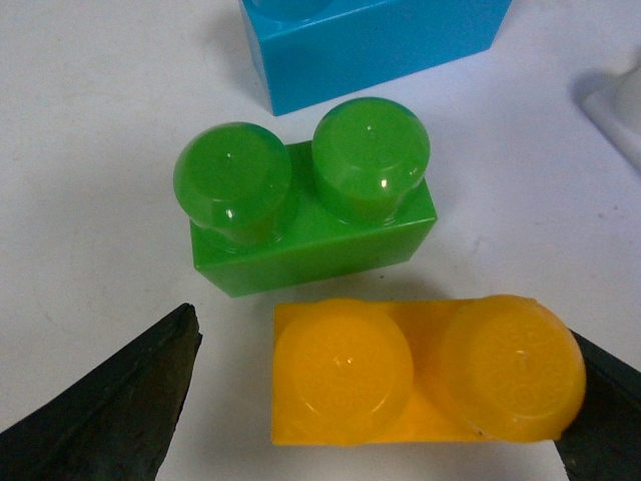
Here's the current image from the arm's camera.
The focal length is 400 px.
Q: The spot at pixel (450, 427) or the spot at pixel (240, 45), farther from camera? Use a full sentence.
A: Depth comparison of the spot at pixel (450, 427) and the spot at pixel (240, 45): the farther is the spot at pixel (240, 45).
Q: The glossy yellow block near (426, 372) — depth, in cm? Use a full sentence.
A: The glossy yellow block near (426, 372) appears at a camera distance of 8.2 cm.
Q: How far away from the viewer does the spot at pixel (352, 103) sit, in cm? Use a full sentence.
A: Along the camera's viewing axis, the spot at pixel (352, 103) is 9.0 cm out.
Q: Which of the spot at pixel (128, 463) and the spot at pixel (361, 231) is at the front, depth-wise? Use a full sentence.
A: Of the spot at pixel (128, 463) and the spot at pixel (361, 231), the lower depth value goes to the spot at pixel (128, 463).
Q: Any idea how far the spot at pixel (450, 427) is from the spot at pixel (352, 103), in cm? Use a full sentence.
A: In the real scene, the spot at pixel (450, 427) and the spot at pixel (352, 103) are separated by 7.3 cm, point to point.
